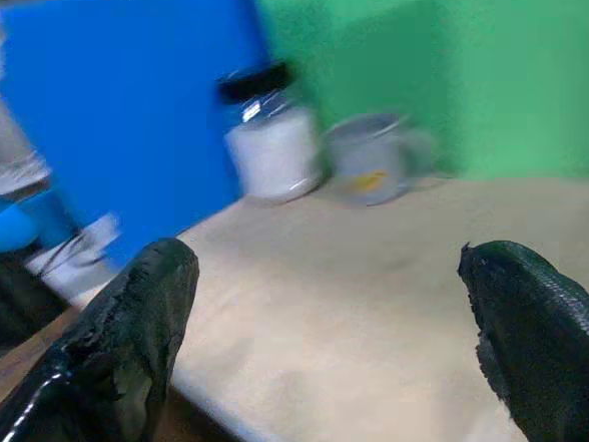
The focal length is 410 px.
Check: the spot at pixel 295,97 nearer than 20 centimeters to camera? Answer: No
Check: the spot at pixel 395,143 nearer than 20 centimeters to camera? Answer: No
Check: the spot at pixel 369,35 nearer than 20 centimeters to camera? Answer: No
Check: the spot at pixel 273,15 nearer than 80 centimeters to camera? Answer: Yes
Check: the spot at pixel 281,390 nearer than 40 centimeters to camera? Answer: Yes
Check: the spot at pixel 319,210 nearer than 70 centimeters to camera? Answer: Yes
